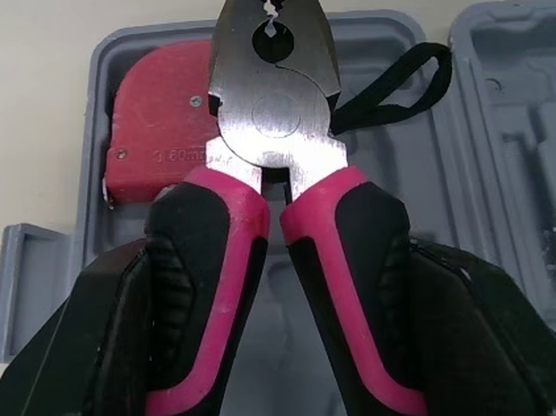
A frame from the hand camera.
How far away does the pink-and-black steel pliers @ [272, 116] sit from the point where this was shot? A rough figure will do. Answer in a sentence. The pink-and-black steel pliers @ [272, 116] sit about 11 cm away.
hey which is further back, point [335, 260] or point [510, 231]
Tell me briefly. Point [510, 231].
I'm wondering how far the pink-and-black steel pliers @ [272, 116] is from point [510, 231]. A rough figure will do. Tell me briefly. ~9 cm
